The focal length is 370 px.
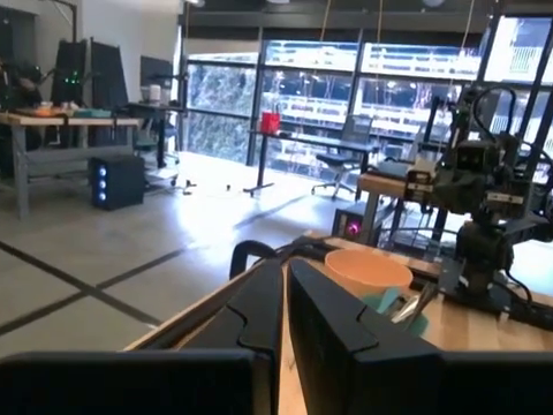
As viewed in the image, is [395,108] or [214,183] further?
[214,183]

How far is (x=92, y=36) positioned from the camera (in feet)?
14.944

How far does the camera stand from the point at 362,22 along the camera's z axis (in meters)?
4.741

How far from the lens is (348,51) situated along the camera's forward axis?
4850 mm

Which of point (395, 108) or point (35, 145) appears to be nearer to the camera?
point (35, 145)

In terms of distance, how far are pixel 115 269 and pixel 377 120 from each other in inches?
144.65

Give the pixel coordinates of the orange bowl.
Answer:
(368, 273)

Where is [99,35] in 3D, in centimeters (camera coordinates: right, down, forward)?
(-226.2, -220.2, 462.8)

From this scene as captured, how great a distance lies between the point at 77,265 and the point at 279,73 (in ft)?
12.517

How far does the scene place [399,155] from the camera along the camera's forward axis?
4.789m

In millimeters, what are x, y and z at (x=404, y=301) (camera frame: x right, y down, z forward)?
(194, 143, 576)

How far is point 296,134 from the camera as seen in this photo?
5258mm

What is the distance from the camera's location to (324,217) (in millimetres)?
4442

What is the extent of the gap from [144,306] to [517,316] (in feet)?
6.279

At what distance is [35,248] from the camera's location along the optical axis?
264.4 centimetres

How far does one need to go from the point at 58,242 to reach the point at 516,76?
4.893 meters

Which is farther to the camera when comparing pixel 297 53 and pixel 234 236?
pixel 297 53

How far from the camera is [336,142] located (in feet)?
16.457
